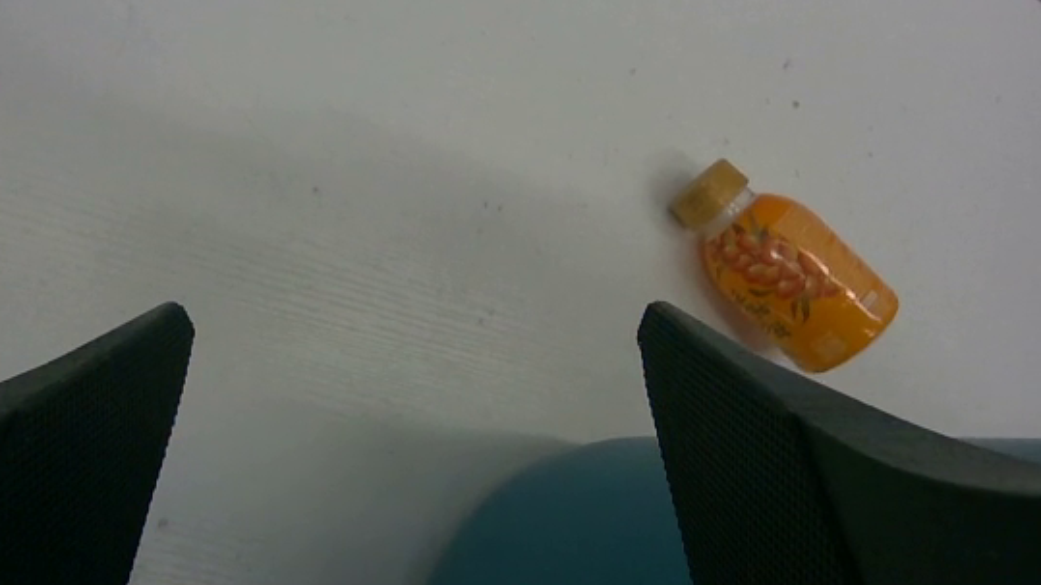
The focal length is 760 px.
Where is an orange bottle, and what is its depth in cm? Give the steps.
Pixel: (771, 255)
Endpoints: (694, 180), (862, 347)
Size in the image = √((862 − 694)² + (347 − 180)²) = 237 px
Real size ≈ 11.9 cm
Depth = focal length × real size ÷ size in the image = 760 × 11.9 ÷ 237 = 38.2 cm
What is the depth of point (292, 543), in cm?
31.6
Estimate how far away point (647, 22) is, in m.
0.447
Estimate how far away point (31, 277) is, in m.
0.296
